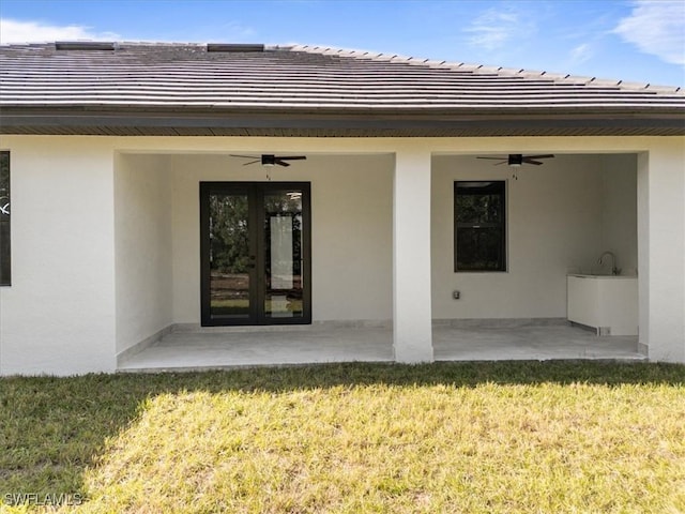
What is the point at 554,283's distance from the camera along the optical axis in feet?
31.3

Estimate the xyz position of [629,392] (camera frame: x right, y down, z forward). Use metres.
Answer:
(3.14, 1.48, 5.08)

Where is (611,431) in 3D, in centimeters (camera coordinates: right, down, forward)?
(235, 152, 407)

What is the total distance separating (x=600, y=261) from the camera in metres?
9.48

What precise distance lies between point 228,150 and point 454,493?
15.8 ft

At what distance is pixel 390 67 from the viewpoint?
7.68 m

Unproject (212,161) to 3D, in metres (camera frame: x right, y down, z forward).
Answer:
(-2.48, -1.83, 8.89)

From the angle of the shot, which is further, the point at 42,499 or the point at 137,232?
the point at 137,232

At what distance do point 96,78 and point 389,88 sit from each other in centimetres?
412

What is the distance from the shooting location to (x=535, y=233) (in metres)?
9.49

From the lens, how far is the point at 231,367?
20.4 ft

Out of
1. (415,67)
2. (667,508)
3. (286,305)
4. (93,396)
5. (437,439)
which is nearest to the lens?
(667,508)

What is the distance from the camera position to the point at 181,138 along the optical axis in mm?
6043

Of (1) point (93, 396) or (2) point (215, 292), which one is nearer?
(1) point (93, 396)

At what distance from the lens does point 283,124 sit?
5637 millimetres

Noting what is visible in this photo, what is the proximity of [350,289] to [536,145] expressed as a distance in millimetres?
4412

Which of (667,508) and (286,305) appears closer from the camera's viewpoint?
(667,508)

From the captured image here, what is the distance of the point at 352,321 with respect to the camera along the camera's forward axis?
9211 millimetres

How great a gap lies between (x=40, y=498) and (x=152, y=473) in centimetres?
69

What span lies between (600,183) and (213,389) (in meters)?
8.55

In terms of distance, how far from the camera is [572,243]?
9.55 meters

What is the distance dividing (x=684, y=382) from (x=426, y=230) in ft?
11.5

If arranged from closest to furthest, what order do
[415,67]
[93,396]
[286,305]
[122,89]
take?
[93,396] < [122,89] < [415,67] < [286,305]
